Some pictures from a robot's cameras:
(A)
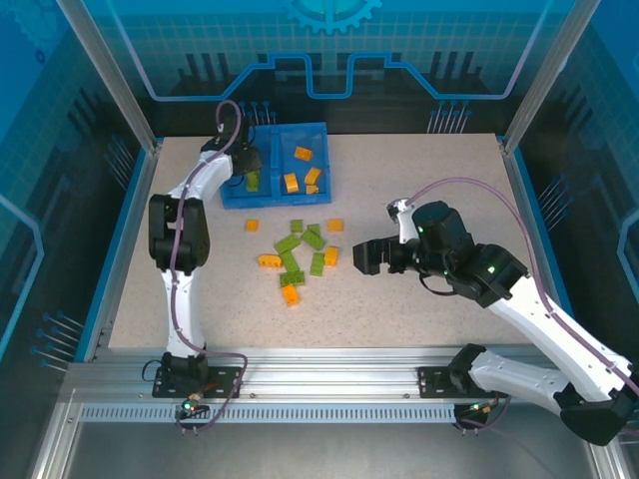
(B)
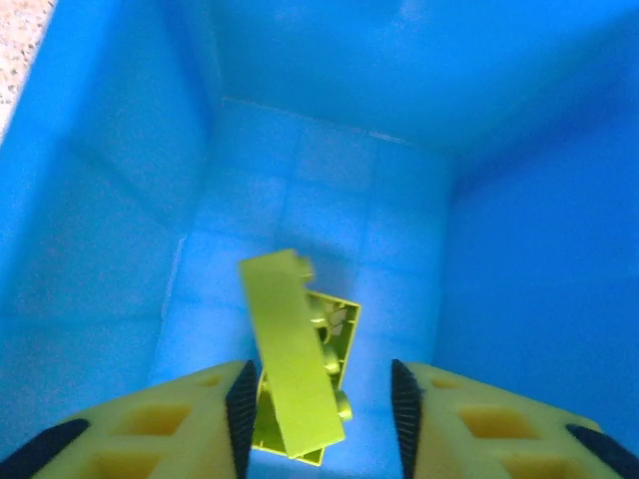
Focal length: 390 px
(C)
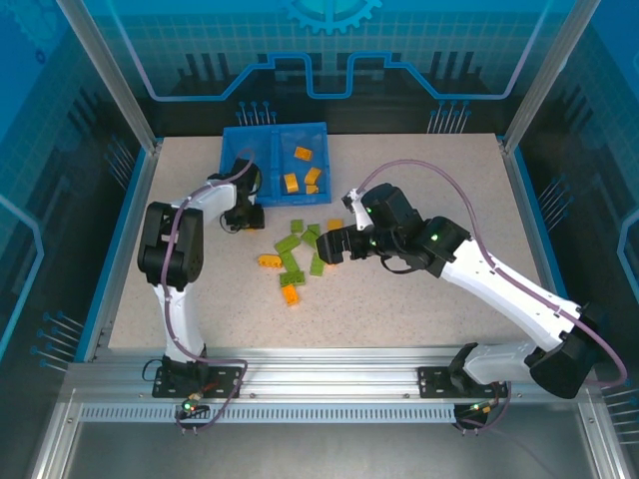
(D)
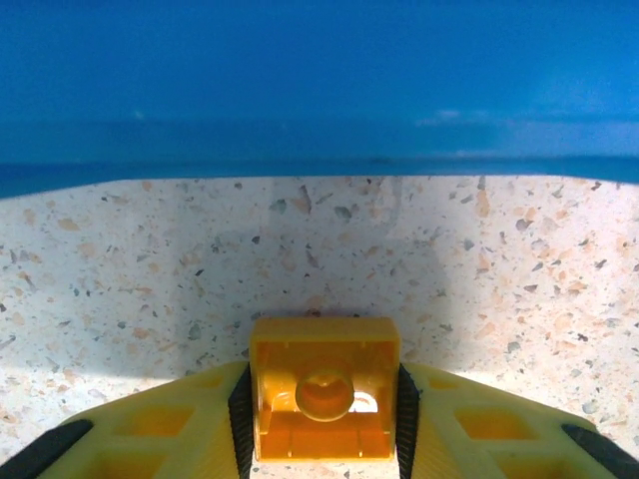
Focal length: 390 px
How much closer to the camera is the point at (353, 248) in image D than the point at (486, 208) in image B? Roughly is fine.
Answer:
8 cm
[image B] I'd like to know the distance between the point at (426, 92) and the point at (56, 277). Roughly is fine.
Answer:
approx. 14 cm
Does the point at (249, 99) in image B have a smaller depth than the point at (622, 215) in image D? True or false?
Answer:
false
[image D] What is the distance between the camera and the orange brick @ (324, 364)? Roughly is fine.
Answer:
approx. 8 cm
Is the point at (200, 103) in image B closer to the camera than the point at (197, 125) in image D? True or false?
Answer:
false
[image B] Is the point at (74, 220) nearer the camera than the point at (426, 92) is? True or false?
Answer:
true
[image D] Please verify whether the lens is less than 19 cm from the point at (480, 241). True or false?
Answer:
true
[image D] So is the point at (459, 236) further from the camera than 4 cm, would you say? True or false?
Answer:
true
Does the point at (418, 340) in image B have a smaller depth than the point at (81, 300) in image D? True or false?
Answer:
false
